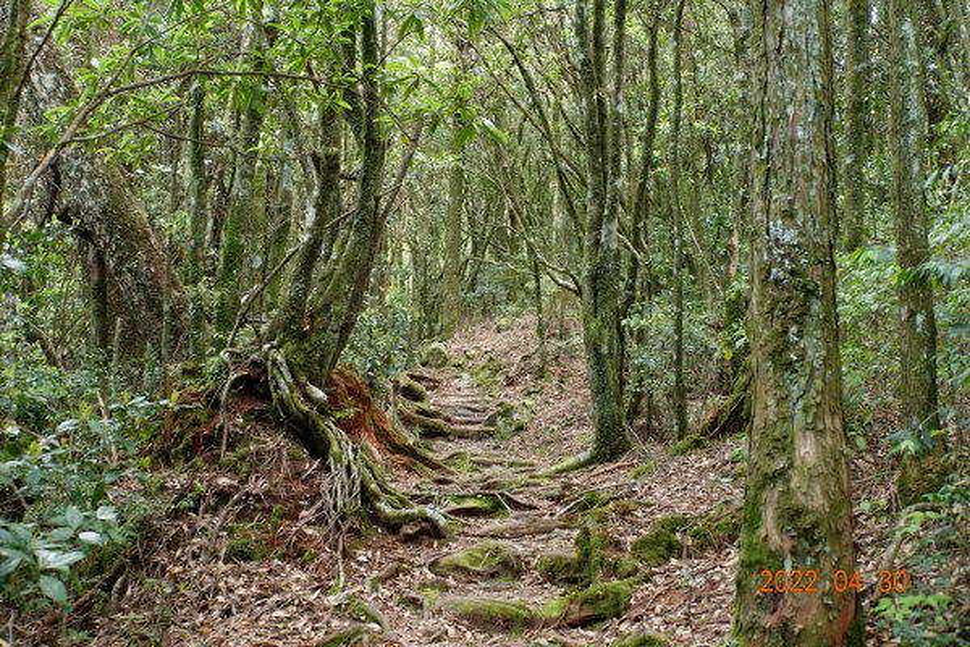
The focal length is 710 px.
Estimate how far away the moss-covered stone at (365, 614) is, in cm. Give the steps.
Edges: (344, 601), (388, 625)
Actual size ≈ 38.4 cm
Size in pixels = sqrt((388 - 344)^2 + (625 - 601)^2) = 50 px
Distance = focal length * actual size / size in pixels = 710 * 38.4 / 50 = 545.3 cm
